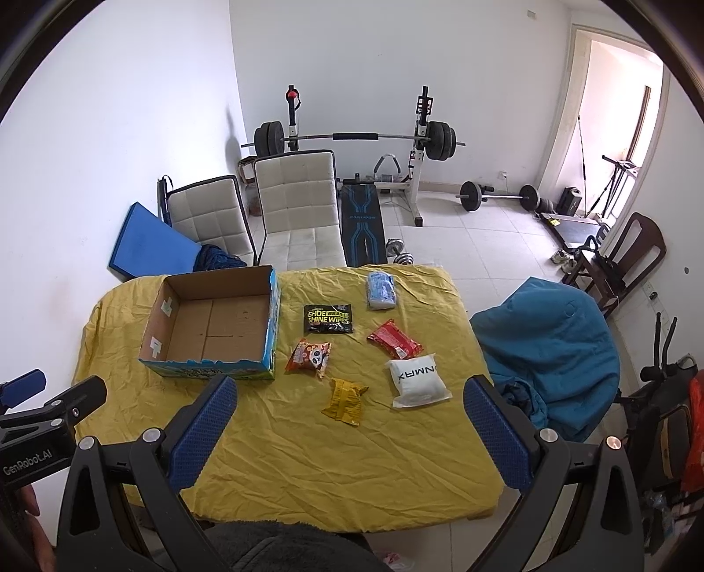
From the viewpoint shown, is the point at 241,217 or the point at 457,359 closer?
the point at 457,359

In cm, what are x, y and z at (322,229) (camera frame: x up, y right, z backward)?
(36.2, -13.5, -138.1)

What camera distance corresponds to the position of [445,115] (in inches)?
70.74

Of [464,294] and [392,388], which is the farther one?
[464,294]

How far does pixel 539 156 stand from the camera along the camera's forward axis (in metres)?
2.00

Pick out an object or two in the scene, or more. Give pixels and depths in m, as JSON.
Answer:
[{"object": "red pack", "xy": [395, 339], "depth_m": 0.614}, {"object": "blue-draped chair", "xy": [550, 352], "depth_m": 0.597}, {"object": "yellow-covered table", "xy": [352, 440], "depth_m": 0.495}, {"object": "orange snack bag", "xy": [309, 355], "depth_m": 0.572}, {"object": "white pouch", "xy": [418, 382], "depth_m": 0.520}, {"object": "empty open cardboard box", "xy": [211, 328], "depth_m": 0.648}]

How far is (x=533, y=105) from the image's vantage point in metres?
1.58

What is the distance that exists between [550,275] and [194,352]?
2378 millimetres

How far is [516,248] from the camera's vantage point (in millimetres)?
1947

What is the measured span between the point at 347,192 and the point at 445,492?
203.1 cm

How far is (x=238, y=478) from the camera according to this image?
1.432ft

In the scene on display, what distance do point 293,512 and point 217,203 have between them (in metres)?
1.19

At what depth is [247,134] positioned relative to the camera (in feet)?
6.28

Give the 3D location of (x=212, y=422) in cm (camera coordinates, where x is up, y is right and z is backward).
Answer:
(-5.1, -5.6, -9.3)

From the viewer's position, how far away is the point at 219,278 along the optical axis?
0.65m

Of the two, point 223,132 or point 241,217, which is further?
point 223,132

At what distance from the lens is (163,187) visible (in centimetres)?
95.9

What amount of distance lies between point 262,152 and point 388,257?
1176 millimetres
